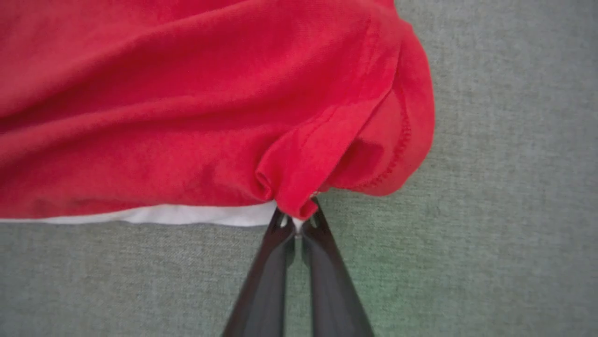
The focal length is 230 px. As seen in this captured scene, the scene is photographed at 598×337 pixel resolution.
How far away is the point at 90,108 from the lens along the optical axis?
0.10m

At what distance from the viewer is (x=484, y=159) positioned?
103 mm

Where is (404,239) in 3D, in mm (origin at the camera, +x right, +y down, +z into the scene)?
(46, 31, 99)

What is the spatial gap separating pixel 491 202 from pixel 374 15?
0.315ft

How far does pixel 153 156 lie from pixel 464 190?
133 millimetres

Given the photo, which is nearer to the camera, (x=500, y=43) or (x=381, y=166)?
(x=381, y=166)

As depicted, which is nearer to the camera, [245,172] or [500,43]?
[245,172]

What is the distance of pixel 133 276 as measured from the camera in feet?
0.31

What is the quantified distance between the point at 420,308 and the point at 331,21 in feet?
0.41

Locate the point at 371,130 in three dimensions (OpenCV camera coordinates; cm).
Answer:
(2.8, -1.4, 8.8)

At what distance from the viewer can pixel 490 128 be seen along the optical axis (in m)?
0.10

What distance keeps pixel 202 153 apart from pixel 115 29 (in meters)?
0.07

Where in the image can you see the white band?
[187,215]

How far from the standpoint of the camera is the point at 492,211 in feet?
0.33

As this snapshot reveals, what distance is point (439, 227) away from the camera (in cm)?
10.0

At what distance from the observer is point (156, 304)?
0.10 metres

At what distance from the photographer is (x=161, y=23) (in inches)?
3.93
